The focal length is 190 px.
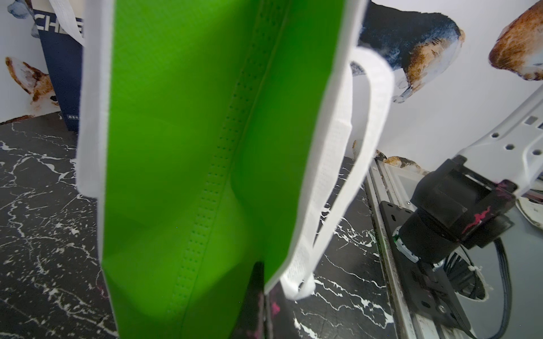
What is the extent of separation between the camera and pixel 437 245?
268 millimetres

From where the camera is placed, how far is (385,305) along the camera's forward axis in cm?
24.2

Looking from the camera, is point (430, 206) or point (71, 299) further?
point (430, 206)

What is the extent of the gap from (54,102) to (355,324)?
69.3cm

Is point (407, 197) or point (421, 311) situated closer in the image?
point (421, 311)

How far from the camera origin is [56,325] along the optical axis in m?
0.165

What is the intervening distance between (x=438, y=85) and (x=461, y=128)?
0.124m

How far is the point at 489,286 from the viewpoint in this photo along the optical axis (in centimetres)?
29.5

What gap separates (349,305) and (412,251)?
0.139 meters

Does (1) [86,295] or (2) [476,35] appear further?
(2) [476,35]

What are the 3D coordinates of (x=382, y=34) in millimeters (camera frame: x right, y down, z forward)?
(264, -278, 428)

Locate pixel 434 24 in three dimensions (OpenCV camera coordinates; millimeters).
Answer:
(354, -277, 396)

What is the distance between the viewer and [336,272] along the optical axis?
0.263m

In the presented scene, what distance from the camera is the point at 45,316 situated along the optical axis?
16.8 centimetres

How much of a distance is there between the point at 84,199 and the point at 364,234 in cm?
43.4

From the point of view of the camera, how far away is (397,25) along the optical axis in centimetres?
41.4

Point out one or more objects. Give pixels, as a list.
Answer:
- white handle (361,165)

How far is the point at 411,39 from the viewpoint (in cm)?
41.6
